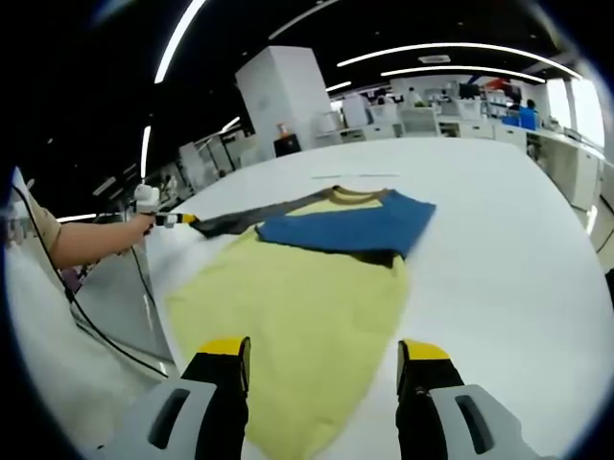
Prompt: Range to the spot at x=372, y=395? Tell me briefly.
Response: Measured from the camera, the spot at x=372, y=395 is 114 mm away.

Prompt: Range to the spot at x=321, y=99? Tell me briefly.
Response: Measured from the camera, the spot at x=321, y=99 is 2733 mm away.

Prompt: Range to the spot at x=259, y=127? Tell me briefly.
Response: Measured from the camera, the spot at x=259, y=127 is 2921 mm away.

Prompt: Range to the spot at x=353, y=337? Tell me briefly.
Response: Measured from the camera, the spot at x=353, y=337 is 162 mm away.

